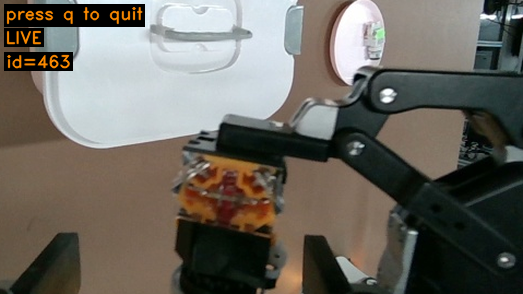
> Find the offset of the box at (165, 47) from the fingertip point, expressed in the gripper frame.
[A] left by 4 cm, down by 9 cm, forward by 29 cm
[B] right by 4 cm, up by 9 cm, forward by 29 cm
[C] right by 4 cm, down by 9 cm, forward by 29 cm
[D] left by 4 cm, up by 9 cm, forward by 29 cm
D
